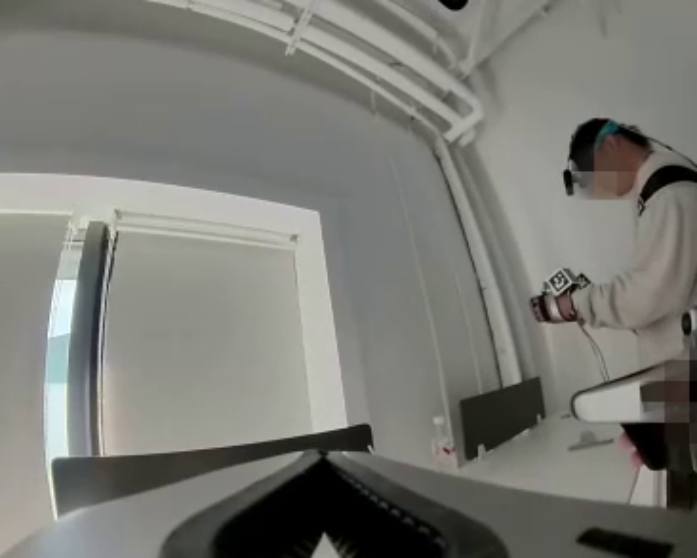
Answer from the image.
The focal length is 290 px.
Input: How far off is the spot at pixel (456, 269) from whoever took this picture?
Output: 1.557 meters
Input: In this photo, does the spot at pixel (478, 431) lie less than 2 meters from the point the shot was taken from? Write 1 for yes and 0 for no.
Output: 1
Input: Which would the camera see as farther away: the spot at pixel (254, 122) or the spot at pixel (216, 280)?
Output: the spot at pixel (254, 122)
